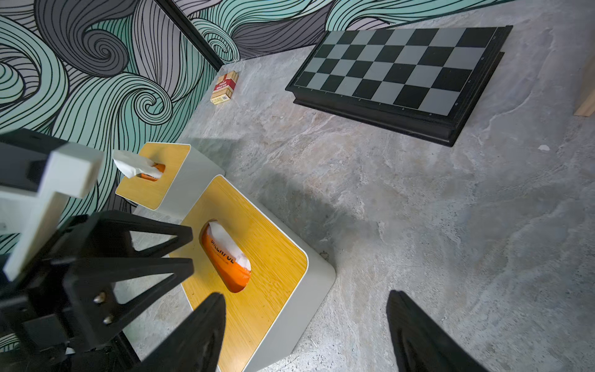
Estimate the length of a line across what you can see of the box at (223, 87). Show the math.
Physical size ≈ 10.3 cm
Edges: (218, 103), (230, 71)
Size in pixels = √((230 − 218)² + (103 − 71)²) = 34 px
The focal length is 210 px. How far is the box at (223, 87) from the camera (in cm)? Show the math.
Depth = focal length × physical size ÷ size in pixels = 210 × 10.3 ÷ 34 = 63.6 cm
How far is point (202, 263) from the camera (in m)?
0.267
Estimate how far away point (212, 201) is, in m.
0.307
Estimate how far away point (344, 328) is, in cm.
24.5
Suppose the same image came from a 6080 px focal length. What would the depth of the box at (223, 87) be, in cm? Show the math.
Depth = focal length × physical size ÷ size in pixels = 6080 × 10.3 ÷ 34 = 1841.9 cm
